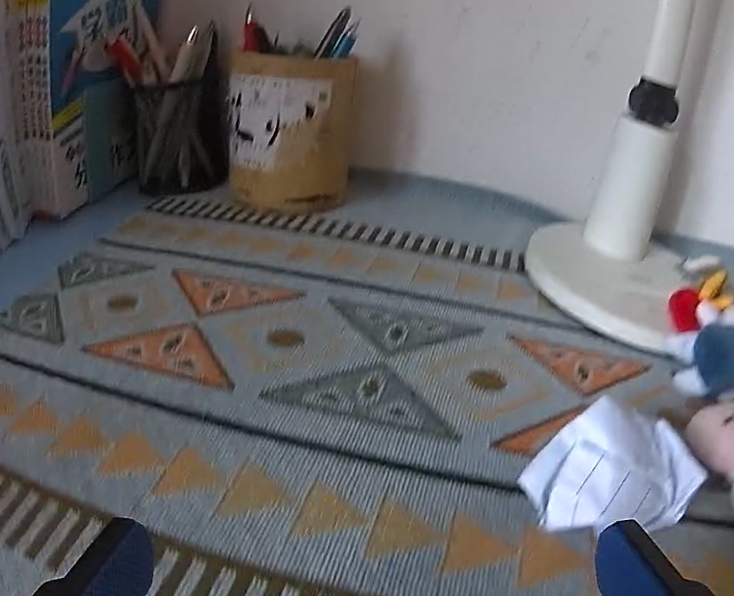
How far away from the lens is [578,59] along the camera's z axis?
1.200 feet

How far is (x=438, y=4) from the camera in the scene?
0.374 meters

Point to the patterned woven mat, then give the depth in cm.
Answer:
(290,347), 25.3 cm

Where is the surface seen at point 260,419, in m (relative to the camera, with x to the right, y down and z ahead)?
(-0.044, 0.049, 0.209)

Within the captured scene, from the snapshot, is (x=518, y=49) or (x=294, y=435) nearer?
(x=294, y=435)

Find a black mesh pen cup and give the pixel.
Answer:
(179,139)

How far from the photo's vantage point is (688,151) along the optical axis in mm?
373

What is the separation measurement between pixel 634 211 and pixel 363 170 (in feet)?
0.746

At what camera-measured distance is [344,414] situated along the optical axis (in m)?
0.217

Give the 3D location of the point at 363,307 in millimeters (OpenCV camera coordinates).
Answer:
(-2, 5, 290)

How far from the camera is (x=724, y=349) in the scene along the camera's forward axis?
0.744 feet

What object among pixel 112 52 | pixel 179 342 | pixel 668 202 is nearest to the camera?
pixel 179 342

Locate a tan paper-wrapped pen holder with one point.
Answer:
[294,139]

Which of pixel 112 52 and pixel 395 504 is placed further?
pixel 112 52

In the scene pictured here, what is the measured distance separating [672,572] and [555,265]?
0.267 meters

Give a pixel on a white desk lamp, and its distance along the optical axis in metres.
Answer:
[636, 182], 0.323 metres

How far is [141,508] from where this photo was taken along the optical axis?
0.165m

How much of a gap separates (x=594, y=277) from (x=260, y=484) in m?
0.242

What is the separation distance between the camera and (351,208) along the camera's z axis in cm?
41.1

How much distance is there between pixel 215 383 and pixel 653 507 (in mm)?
186

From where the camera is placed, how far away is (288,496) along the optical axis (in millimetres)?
177
